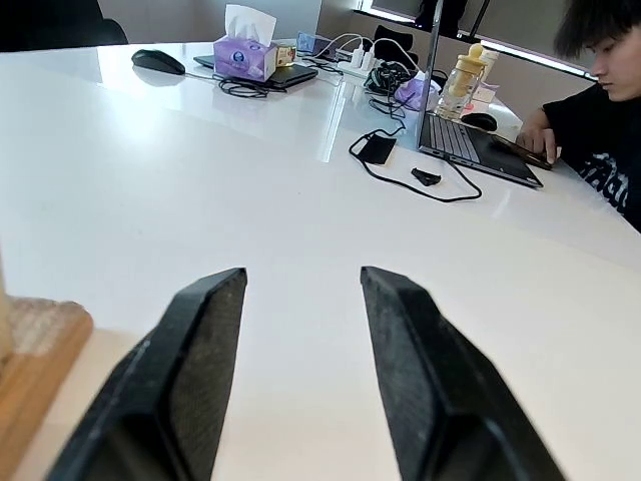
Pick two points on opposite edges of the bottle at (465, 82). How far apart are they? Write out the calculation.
Physical size: about 7.4 cm
Edges: (450, 75), (476, 88)
Size in the image = sqrt((476 - 450)^2 + (88 - 75)^2) = 29 px
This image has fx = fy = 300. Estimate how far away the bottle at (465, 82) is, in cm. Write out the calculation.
Depth = focal length * physical size / size in the image = 300 * 7.4 / 29 = 76.6 cm
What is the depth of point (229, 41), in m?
0.623
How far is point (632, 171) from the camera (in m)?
0.580
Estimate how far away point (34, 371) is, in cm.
14.6
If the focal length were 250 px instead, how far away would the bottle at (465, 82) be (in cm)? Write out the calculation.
Depth = focal length * physical size / size in the image = 250 * 7.4 / 29 = 63.8 cm
